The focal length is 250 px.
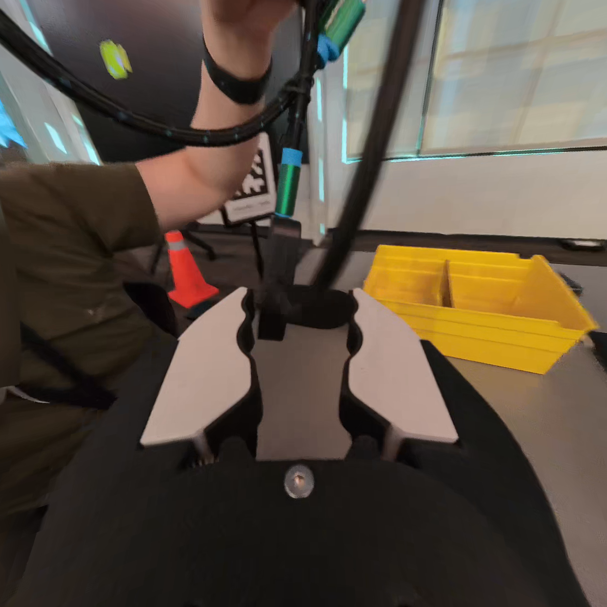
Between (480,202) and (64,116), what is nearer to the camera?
(480,202)

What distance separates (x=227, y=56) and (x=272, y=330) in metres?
0.25

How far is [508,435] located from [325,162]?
119.63 inches

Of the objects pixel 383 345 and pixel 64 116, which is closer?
pixel 383 345

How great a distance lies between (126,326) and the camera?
1.294 ft

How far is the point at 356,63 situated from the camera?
7.377 feet

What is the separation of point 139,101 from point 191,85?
41.2 cm

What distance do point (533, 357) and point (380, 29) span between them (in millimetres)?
2912

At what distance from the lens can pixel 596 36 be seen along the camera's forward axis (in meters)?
1.75

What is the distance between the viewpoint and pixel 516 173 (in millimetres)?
2221

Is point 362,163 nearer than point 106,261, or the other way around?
point 362,163

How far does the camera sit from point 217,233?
3344mm

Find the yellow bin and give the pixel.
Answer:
[476,309]

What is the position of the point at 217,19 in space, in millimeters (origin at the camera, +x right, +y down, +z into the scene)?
(-64, -210, 188)

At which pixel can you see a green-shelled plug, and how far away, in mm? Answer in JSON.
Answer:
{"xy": [287, 184], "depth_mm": 119}

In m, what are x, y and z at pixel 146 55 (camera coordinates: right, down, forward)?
(-0.850, -1.341, 1.378)

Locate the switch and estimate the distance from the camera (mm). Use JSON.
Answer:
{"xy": [276, 295], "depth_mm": 119}

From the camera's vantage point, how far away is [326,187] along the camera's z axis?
282.0 centimetres

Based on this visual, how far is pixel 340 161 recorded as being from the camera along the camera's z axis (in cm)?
264.4

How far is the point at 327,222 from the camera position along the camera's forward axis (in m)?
3.04
